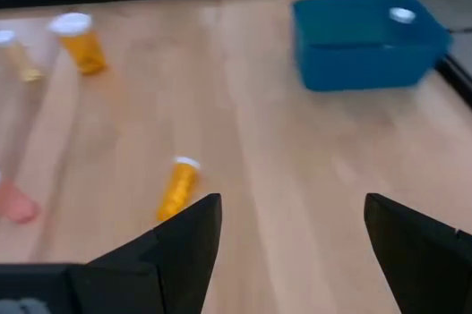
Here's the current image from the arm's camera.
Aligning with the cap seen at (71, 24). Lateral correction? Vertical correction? left by 246 millimeters, then up by 81 millimeters
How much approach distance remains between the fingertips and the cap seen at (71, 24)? approx. 286 millimeters
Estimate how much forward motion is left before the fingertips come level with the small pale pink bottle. approx. 112 millimeters
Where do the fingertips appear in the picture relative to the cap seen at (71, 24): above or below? below
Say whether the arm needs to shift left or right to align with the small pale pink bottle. left
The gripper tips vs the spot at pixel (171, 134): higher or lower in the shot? lower
